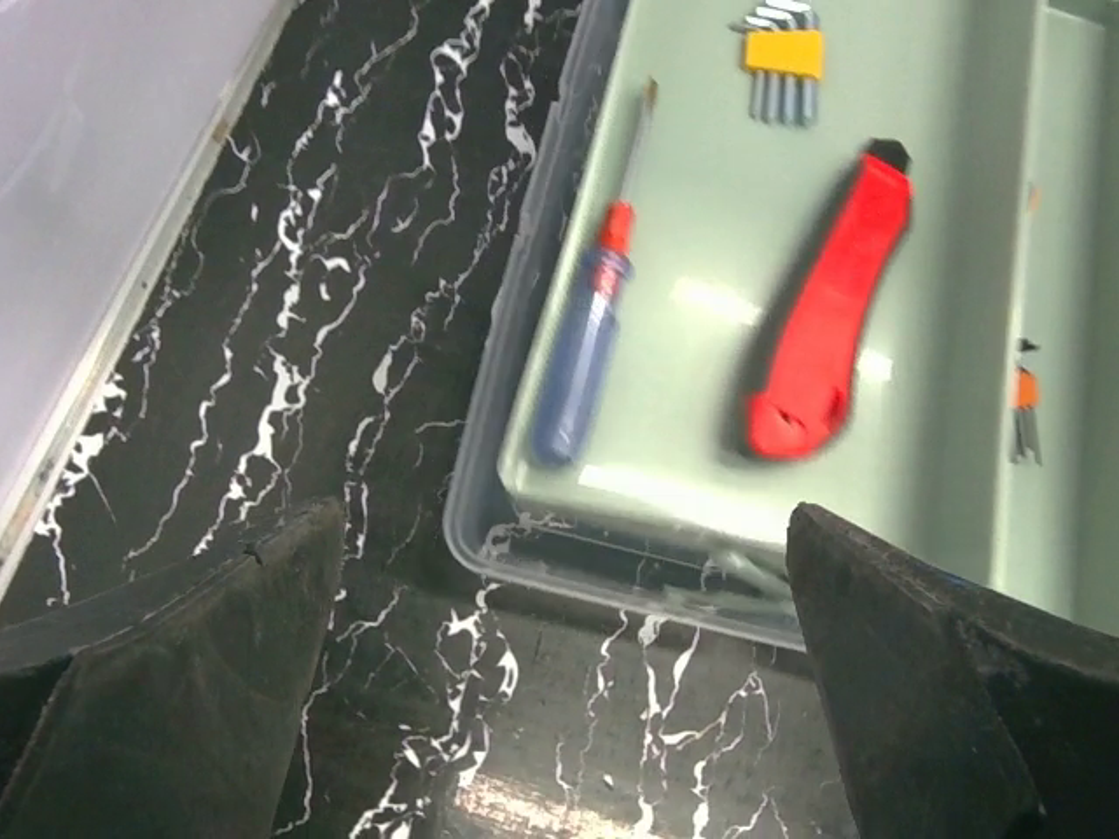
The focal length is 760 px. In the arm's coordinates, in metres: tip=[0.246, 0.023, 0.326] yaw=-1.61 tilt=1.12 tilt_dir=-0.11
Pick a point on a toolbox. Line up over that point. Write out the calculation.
Toolbox: pixel (1090, 131)
Spot straight below the gripper: (485, 580)
Offset right in the image ≈ 0.289 m
Offset up in the image ≈ 0.217 m
Image right, in the arm's axes = (cos(yaw), sin(yaw)) = (cos(-1.61), sin(-1.61)) = (-0.039, -0.999)
Image up, in the arm's axes = (-sin(yaw), cos(yaw)) = (0.999, -0.039)
Move = offset right * image right + offset up * image up = 0.289 * (-0.039, -0.999) + 0.217 * (0.999, -0.039) = (0.206, -0.297) m
Goal = tip + move = (0.246, 0.023) + (0.206, -0.297) = (0.452, -0.274) m
Length of the move = sqrt(0.206^2 + (-0.297)^2) = 0.361 m
Lined up already (within 0.02 m)? 0.361 >= 0.02, so no
